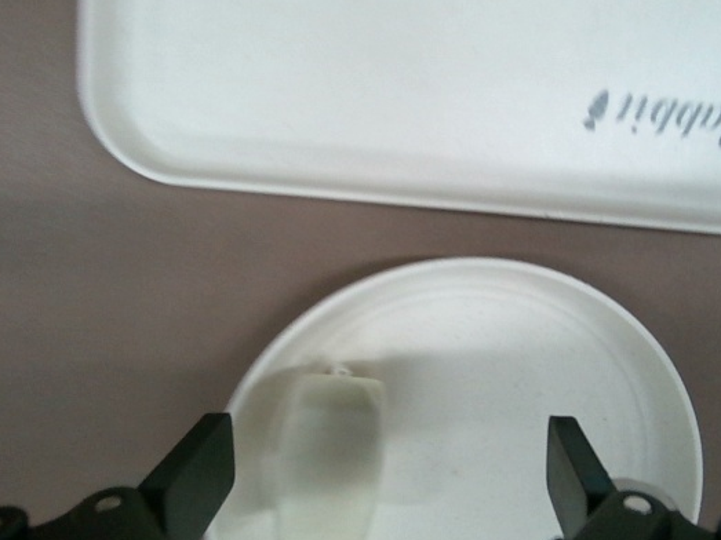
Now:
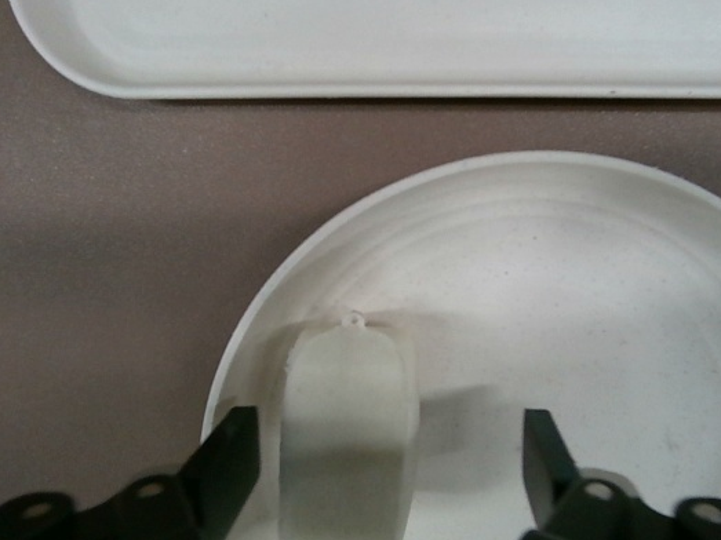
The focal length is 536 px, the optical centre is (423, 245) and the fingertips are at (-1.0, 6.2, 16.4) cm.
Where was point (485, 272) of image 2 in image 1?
[441, 335]
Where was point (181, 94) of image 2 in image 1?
[212, 184]
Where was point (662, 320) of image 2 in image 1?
[569, 379]
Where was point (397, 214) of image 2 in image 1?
[379, 292]
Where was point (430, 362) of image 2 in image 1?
[394, 403]
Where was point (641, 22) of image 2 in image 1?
[571, 160]
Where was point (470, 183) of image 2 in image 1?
[437, 274]
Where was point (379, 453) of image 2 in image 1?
[357, 472]
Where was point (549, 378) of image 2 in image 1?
[483, 418]
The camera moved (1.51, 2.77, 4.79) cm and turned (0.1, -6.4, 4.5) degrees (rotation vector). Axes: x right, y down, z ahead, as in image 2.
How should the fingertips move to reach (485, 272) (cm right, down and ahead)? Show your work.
Same point in image 1: (441, 335)
Lens distortion: small
Without the rotation = (441, 335) rotated by (-0.1, 6.4, -4.5) degrees = (509, 333)
Disparity in y = 333 − 272 = 61 px
Pixels from centre = 333 − 245 = 88 px
Depth = (focal length × move down − pixels from centre × move ahead) ÷ disparity = (536 × 2.77 − 88 × 4.79) ÷ 61 = (1484.72 − 421.52) ÷ 61 = 1063.2 ÷ 61 = 17.4 cm
Right of the camera = (x − centre x) × depth ÷ focal length = (485 − 423) × 17.4 ÷ 536 = 2.0 cm
Down from the camera = (y − centre y) × depth ÷ focal length = (272 − 245) × 17.4 ÷ 536 = 0.9 cm
Offset = (right, down, depth) − fingertips = (2.0, 0.9, 17.4) − (-1.0, 6.2, 16.4) = (3.0, -5.3, 1.0) cm
Between the fingers? no
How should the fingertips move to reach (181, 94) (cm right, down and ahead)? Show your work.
Same point in image 1: (212, 184)
Lens distortion: small
Without the rotation = (212, 184) rotated by (-0.1, 6.4, -4.5) degrees = (275, 201)
Disparity in y = 201 − 94 = 107 px
Pixels from centre = 201 − 245 = -44 px
Depth = (focal length × move down − pixels from centre × move ahead) ÷ disparity = (536 × 2.77 − (-44) × 4.79) ÷ 107 = (1484.72 − (-210.76)) ÷ 107 = 1695.48 ÷ 107 = 15.8 cm
Right of the camera = (x − centre x) × depth ÷ focal length = (181 − 423) × 15.8 ÷ 536 = -7.1 cm
Down from the camera = (y − centre y) × depth ÷ focal length = (94 − 245) × 15.8 ÷ 536 = -4.5 cm
Offset = (right, down, depth) − fingertips = (-7.1, -4.5, 15.8) − (-1.0, 6.2, 16.4) = (-6.1, -10.7, -0.6) cm
Between the fingers? no
